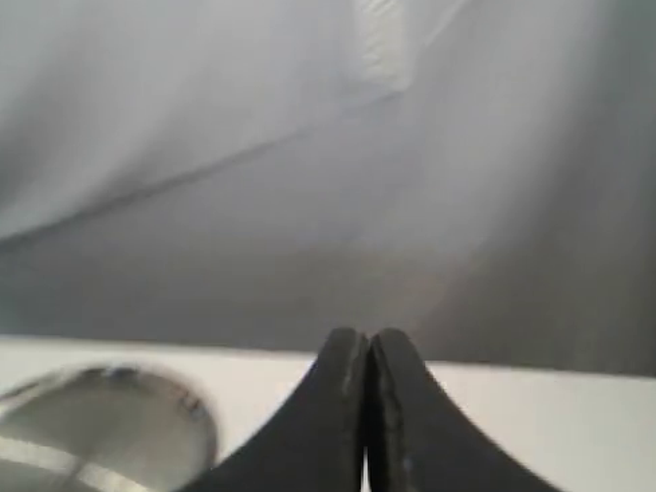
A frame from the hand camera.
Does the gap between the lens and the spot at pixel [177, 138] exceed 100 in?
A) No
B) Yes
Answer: A) No
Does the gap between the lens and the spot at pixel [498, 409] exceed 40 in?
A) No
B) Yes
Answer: A) No
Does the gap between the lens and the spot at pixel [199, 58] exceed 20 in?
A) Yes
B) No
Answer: A) Yes
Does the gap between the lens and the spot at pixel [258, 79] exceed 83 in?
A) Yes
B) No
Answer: B) No
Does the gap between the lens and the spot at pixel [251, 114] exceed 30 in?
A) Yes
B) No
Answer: A) Yes
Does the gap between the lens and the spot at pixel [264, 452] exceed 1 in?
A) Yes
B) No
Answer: A) Yes
